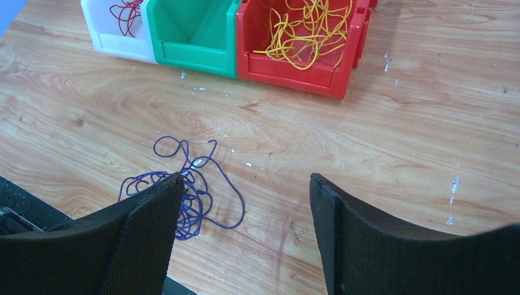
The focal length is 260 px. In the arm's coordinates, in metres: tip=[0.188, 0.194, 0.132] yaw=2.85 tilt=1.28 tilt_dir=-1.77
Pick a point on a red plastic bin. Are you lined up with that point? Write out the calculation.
Red plastic bin: pixel (322, 80)
Where the gripper would land if lowered straight down: (286, 213)
Offset right in the picture: about 0.047 m
Offset up in the picture: about 0.118 m
Picture right, in the arm's axes = (cos(yaw), sin(yaw)) = (cos(2.85), sin(2.85)) = (-0.958, 0.287)
Picture up, in the arm's axes = (-sin(yaw), cos(yaw)) = (-0.287, -0.958)
Move = offset right * picture right + offset up * picture up = 0.047 * (-0.958, 0.287) + 0.118 * (-0.287, -0.958) = (-0.079, -0.100) m
Target = tip + move = (0.188, 0.194) + (-0.079, -0.100) = (0.109, 0.094) m
Length of the move = sqrt((-0.079)^2 + (-0.100)^2) = 0.127 m
Lined up (within 0.02 m)? 0.127 >= 0.02, so no
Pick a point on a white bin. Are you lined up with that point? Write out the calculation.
White bin: pixel (118, 45)
Where the gripper would land if lowered straight down: (286, 213)
Offset right in the picture: about -0.220 m
Offset up in the picture: about 0.228 m
Picture right, in the arm's axes = (cos(yaw), sin(yaw)) = (cos(2.85), sin(2.85)) = (-0.958, 0.287)
Picture up, in the arm's axes = (-sin(yaw), cos(yaw)) = (-0.287, -0.958)
Move = offset right * picture right + offset up * picture up = -0.220 * (-0.958, 0.287) + 0.228 * (-0.287, -0.958) = (0.145, -0.282) m
Target = tip + move = (0.188, 0.194) + (0.145, -0.282) = (0.333, -0.088) m
Length of the move = sqrt(0.145^2 + (-0.282)^2) = 0.317 m
Lined up (within 0.02 m)? 0.317 >= 0.02, so no
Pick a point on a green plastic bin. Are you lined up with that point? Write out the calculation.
Green plastic bin: pixel (192, 24)
Where the gripper would land if lowered straight down: (286, 213)
Offset right in the picture: about -0.119 m
Offset up in the picture: about 0.259 m
Picture right, in the arm's axes = (cos(yaw), sin(yaw)) = (cos(2.85), sin(2.85)) = (-0.958, 0.287)
Picture up, in the arm's axes = (-sin(yaw), cos(yaw)) = (-0.287, -0.958)
Move = offset right * picture right + offset up * picture up = -0.119 * (-0.958, 0.287) + 0.259 * (-0.287, -0.958) = (0.040, -0.282) m
Target = tip + move = (0.188, 0.194) + (0.040, -0.282) = (0.228, -0.088) m
Length of the move = sqrt(0.040^2 + (-0.282)^2) = 0.285 m
Lined up (within 0.02 m)? 0.285 >= 0.02, so no
